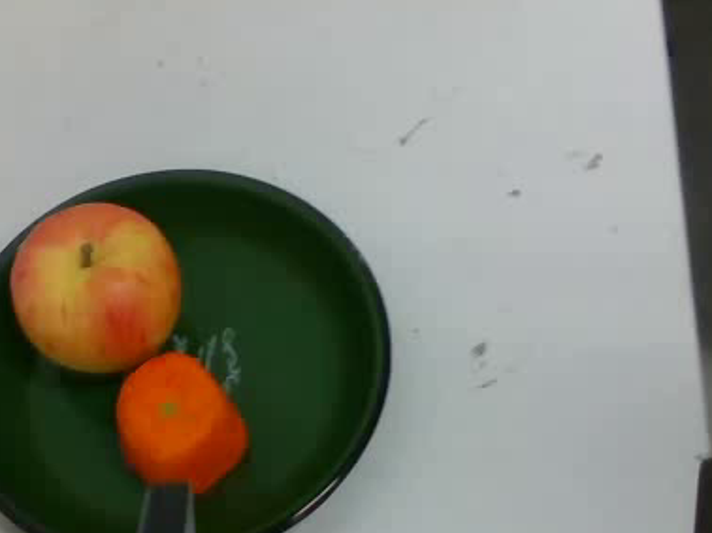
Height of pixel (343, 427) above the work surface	17 millimeters
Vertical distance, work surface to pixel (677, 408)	0 millimeters
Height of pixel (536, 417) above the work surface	0 millimeters
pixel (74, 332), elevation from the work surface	63 millimeters
